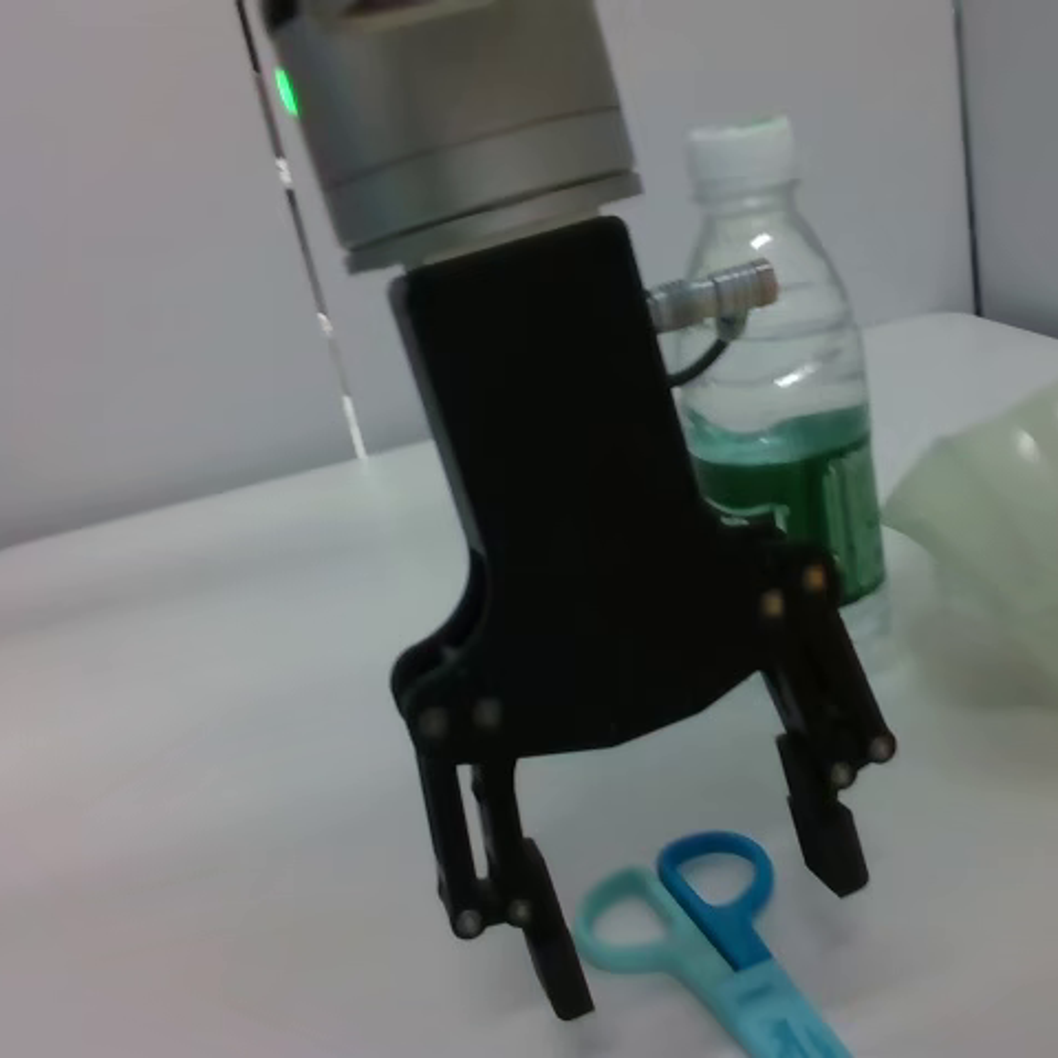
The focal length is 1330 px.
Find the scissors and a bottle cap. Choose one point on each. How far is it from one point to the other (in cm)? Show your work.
Scissors: at (713, 948), depth ≈ 31.6 cm
Bottle cap: at (737, 159), depth ≈ 38.0 cm
Gap across the image ≈ 20.4 cm
Depth gap = 38.0 − 31.6 = 6.4 cm
Straight-line distance = √(gap across the image² + depth gap²) = √(20.4² + 6.4²) = 21.4 cm
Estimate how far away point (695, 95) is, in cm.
77.3
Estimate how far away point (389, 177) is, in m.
0.223
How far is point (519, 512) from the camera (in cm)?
23.9
